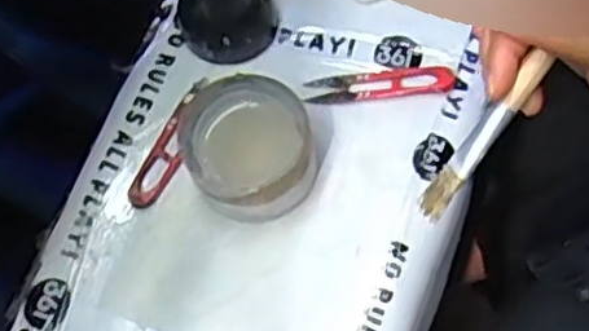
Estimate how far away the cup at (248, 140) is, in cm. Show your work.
Endpoints: (249, 74), (250, 222)
True size ≈ 9.8 cm
Apparent size = sqrt((250 - 249)^2 + (222 - 74)^2) = 148 px
Focal length ≈ 820 px
Depth = focal length * true size / apparent size = 820 * 9.8 / 148 = 54.3 cm
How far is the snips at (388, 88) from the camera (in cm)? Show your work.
Endpoints: (304, 98), (456, 82)
True size ≈ 10.8 cm
Apparent size = sqrt((456 - 304)^2 + (98 - 82)^2) = 153 px
Depth = focal length * true size / apparent size = 820 * 10.8 / 153 = 57.9 cm
